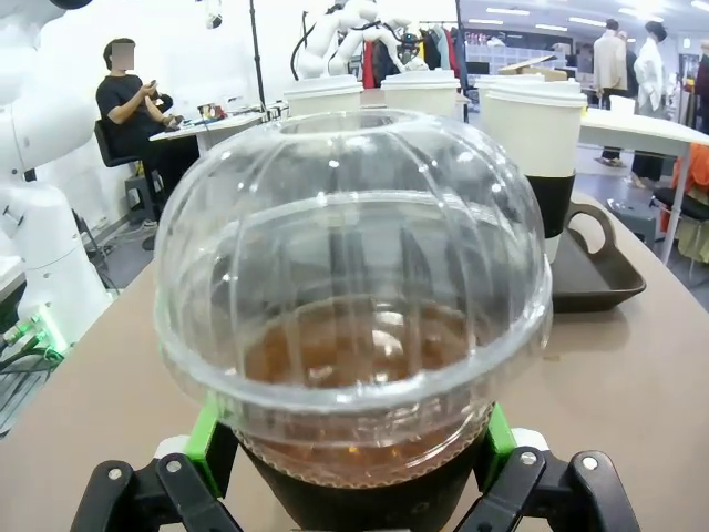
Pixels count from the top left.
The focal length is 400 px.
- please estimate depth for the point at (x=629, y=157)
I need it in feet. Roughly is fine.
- 13ft
